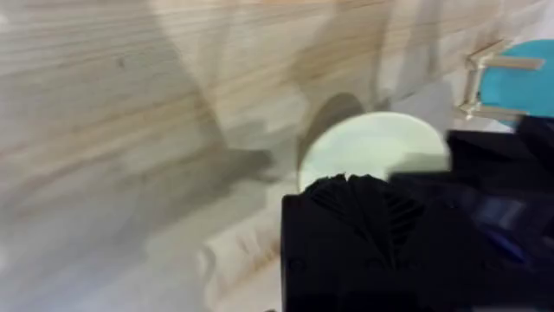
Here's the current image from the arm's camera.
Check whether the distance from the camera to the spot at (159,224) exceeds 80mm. Yes.
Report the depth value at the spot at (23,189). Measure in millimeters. 132mm.
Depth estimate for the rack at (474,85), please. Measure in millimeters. 424mm.
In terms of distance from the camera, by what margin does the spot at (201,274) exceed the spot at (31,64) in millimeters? 99mm.
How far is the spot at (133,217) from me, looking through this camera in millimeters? 170mm.
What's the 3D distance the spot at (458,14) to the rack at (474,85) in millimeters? 124mm.
